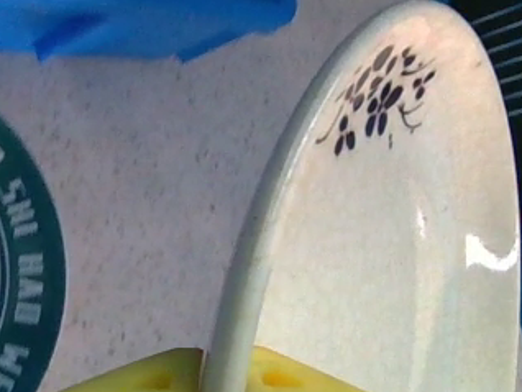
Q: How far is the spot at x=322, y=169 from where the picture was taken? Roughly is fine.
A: 12 centimetres.
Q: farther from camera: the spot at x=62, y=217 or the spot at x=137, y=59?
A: The spot at x=137, y=59.
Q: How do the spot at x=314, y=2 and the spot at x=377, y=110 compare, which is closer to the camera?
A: The spot at x=377, y=110.
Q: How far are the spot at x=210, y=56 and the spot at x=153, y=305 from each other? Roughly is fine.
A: 17 centimetres.
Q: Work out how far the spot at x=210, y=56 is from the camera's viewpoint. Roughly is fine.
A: 42 centimetres.
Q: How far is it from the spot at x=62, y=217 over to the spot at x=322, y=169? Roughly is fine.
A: 23 centimetres.
